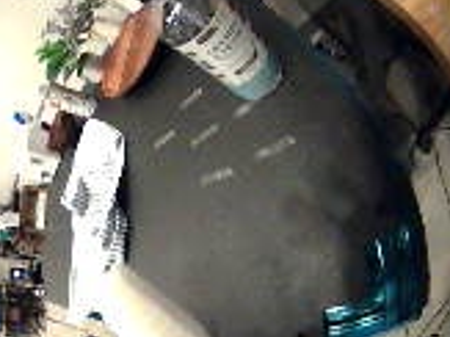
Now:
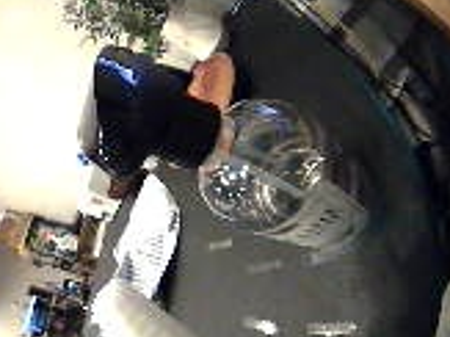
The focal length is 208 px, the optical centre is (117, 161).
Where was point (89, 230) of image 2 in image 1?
[28, 204]
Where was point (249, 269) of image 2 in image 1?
[192, 144]
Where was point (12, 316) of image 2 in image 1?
out of view
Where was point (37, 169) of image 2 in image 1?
out of view
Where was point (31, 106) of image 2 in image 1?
out of view
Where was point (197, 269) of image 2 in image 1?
[148, 168]
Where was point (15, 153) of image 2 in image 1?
out of view
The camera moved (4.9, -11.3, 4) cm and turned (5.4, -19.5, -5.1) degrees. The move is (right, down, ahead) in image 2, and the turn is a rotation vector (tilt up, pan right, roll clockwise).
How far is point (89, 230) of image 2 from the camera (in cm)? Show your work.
Match in image 1: (28, 204)
Lens distortion: too large to triangulate
Depth by eye ≈ 177.1 cm
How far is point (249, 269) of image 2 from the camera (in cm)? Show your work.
Match in image 1: (192, 144)
Lens distortion: too large to triangulate
Depth by eye ≈ 20.0 cm
